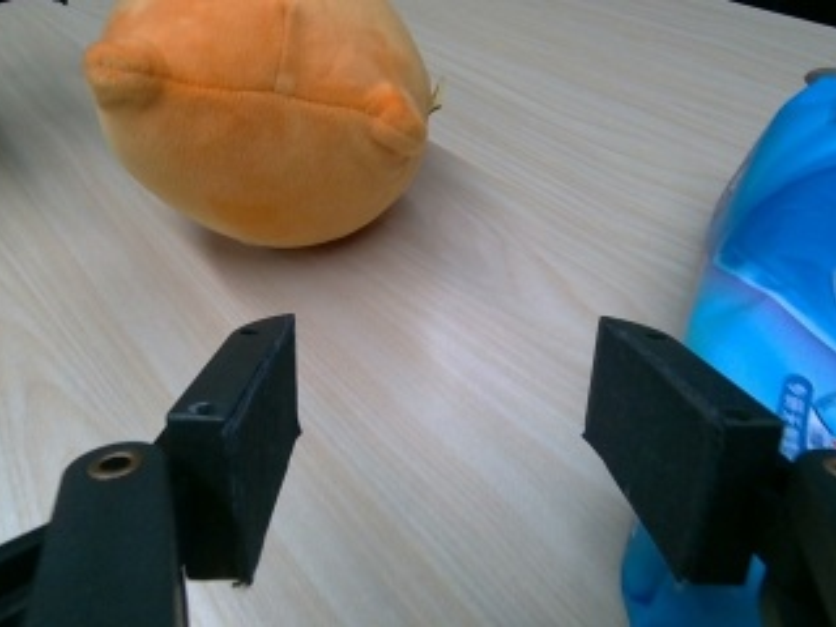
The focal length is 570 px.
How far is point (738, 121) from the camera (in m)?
0.317
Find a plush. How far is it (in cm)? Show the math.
Position in the image: (265, 97)
Endpoints: (103, 124), (427, 124)
Apparent span = 427 - 103 = 324 px
Physical span ~ 10.6 cm
Distance = focal length * physical span / apparent span = 570 * 10.6 / 324 = 18.6 cm
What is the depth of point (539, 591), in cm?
15.3
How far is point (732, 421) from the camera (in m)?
0.068
